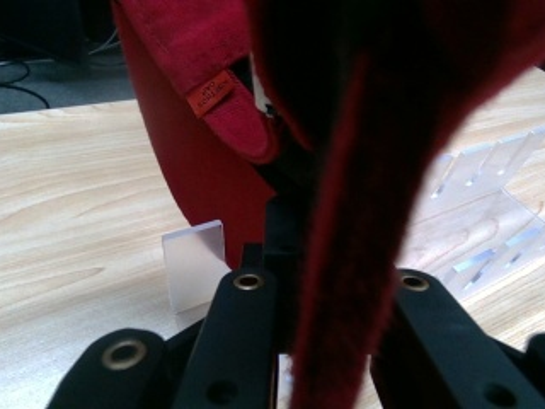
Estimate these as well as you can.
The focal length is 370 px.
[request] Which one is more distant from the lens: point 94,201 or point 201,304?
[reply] Point 94,201.
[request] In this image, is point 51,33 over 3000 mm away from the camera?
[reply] No.
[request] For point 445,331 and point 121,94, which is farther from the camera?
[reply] Point 121,94.
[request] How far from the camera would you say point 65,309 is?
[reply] ~196 mm.
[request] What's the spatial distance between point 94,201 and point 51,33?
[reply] ~1383 mm.
